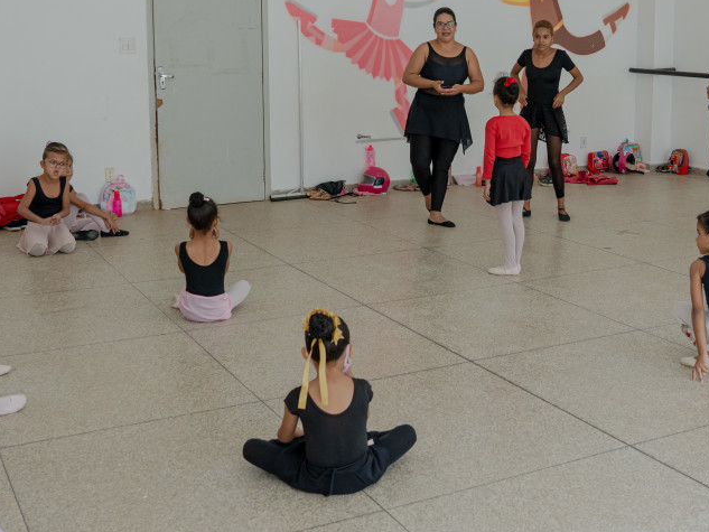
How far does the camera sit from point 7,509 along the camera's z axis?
331cm

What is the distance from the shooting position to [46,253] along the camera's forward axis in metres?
7.01

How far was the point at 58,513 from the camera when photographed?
3277 mm

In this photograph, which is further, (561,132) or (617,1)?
(617,1)

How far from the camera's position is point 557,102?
8161mm

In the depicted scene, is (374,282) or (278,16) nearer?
(374,282)

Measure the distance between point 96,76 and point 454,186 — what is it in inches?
142

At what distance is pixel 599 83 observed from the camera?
418 inches

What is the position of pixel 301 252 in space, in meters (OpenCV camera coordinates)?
(-0.37, -0.10, 7.03)

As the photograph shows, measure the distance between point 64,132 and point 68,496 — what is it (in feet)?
17.4

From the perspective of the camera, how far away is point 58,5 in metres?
7.95

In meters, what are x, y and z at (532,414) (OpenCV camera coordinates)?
(0.72, 0.60, 4.07)

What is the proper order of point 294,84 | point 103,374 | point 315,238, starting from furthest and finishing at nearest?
1. point 294,84
2. point 315,238
3. point 103,374

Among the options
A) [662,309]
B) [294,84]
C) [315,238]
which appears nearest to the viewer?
[662,309]

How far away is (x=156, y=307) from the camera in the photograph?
223 inches

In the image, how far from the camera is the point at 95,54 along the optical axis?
8.15 metres

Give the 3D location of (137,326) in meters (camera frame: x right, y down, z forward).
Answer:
(-1.14, 0.31, 5.31)

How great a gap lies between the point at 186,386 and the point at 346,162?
528 centimetres

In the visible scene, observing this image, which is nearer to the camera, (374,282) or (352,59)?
(374,282)

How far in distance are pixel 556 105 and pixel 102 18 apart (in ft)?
12.4

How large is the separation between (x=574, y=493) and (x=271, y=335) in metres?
2.14

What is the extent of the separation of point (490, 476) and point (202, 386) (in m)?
1.46

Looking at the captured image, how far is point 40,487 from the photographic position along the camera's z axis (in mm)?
3464
